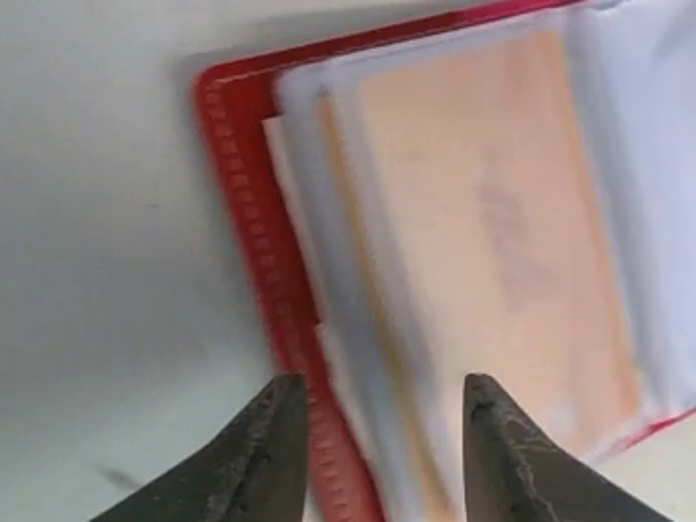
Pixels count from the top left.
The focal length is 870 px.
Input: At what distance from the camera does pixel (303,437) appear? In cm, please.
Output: 13.1 centimetres
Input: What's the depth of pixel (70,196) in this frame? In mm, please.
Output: 147 millimetres
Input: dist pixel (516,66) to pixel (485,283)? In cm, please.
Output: 4.4 centimetres
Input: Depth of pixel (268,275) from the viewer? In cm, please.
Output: 15.6 centimetres
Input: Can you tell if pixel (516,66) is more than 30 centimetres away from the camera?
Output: no
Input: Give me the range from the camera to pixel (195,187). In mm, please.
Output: 156 millimetres
